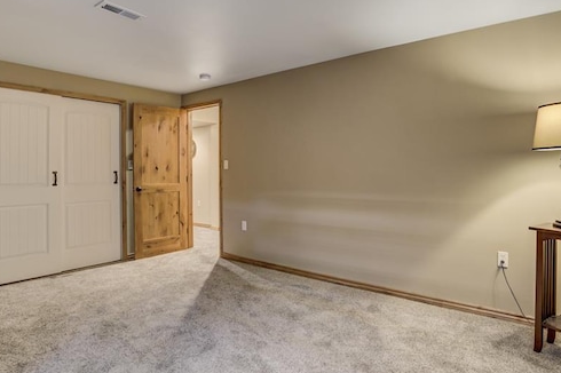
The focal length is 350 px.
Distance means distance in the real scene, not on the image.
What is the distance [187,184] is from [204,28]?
288 cm

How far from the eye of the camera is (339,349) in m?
2.23

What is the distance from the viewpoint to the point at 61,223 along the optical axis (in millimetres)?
4141

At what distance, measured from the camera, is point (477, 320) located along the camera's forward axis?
8.47ft

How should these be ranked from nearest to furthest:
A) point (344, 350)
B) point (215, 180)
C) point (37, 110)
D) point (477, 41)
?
point (344, 350)
point (477, 41)
point (37, 110)
point (215, 180)

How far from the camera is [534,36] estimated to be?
93.7 inches

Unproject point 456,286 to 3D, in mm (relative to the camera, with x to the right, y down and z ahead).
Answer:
(1441, 815, 2817)

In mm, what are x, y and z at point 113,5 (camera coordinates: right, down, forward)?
(-1105, -1214, 2349)

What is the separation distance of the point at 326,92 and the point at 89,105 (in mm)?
2865

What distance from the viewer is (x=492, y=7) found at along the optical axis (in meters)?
2.26

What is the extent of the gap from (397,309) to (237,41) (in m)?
2.61

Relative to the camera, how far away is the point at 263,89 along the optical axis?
416cm

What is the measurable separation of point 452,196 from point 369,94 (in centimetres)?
120

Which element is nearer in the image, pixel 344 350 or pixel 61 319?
pixel 344 350

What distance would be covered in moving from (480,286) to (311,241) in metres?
1.65

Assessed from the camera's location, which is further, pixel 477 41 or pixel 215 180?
pixel 215 180

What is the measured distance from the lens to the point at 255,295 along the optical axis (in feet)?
10.6

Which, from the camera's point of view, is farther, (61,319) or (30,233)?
(30,233)

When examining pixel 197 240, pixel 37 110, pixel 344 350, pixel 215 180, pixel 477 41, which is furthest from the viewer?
pixel 215 180

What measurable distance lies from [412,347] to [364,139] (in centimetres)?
183

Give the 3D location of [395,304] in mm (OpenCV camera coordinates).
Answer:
(973, 989, 2938)

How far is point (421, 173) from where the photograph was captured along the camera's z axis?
2.97 metres

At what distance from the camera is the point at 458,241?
110 inches
